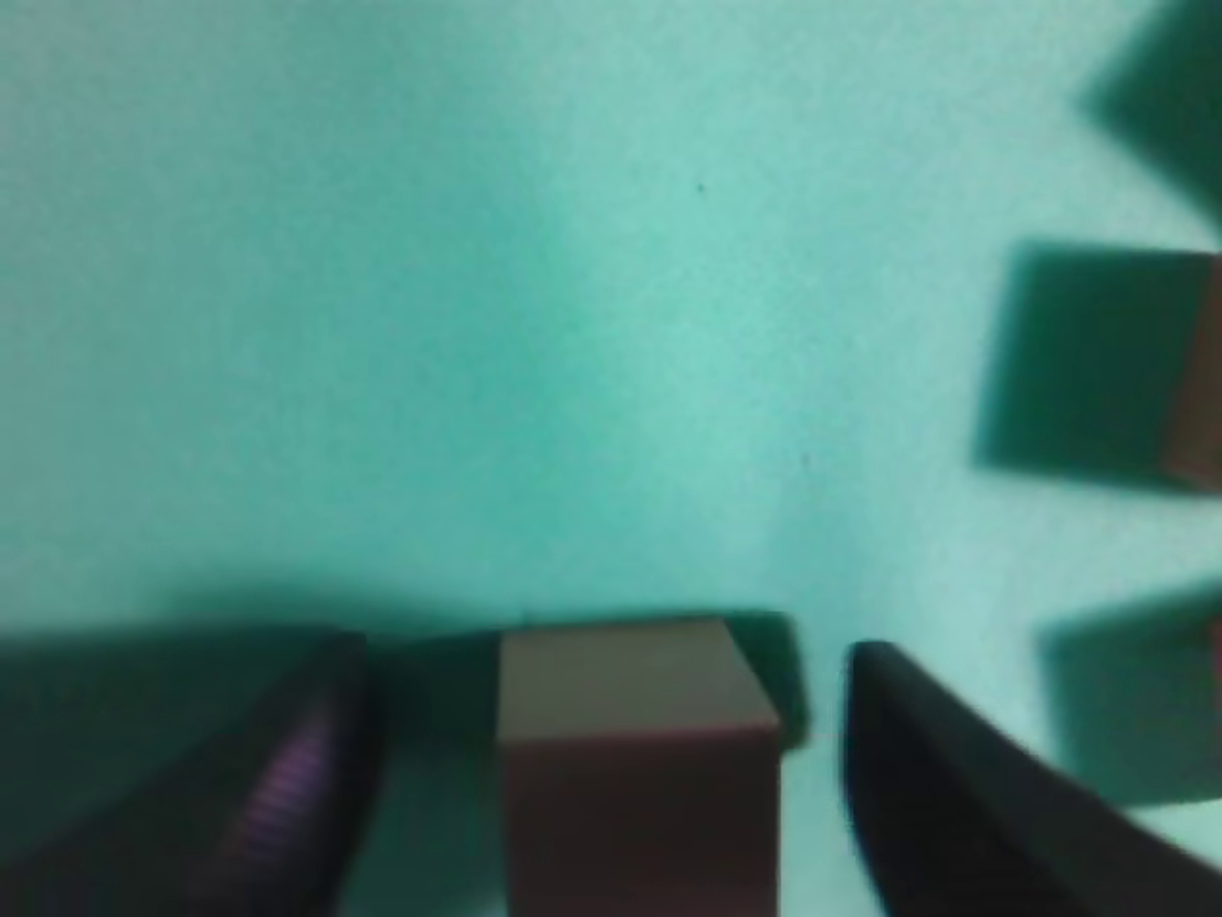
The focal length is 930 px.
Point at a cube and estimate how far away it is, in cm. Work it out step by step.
Position in the image: (638, 730)
Opposite edges: (503, 767), (778, 767)
Span in the image = 778 - 503 = 275 px
True span ≈ 2.9 cm
Distance = focal length · true span / span in the image = 930 · 2.9 / 275 = 9.8 cm
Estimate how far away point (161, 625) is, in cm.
12.5
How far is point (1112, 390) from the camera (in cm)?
12.9
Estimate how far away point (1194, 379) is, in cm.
12.8
